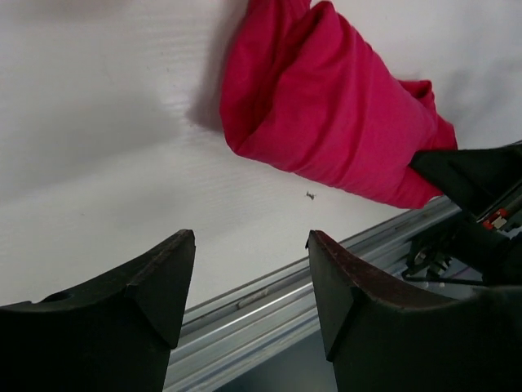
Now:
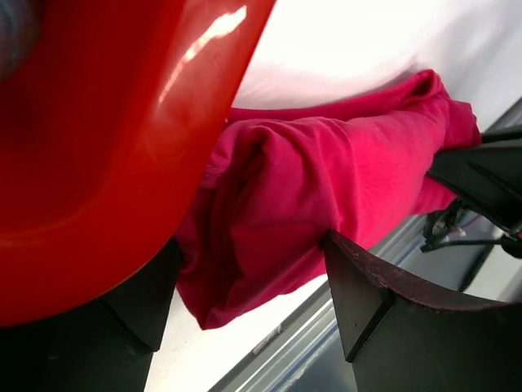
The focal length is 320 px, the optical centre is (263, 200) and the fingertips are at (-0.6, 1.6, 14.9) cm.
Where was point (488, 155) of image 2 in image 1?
[465, 156]
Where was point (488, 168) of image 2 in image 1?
[464, 167]
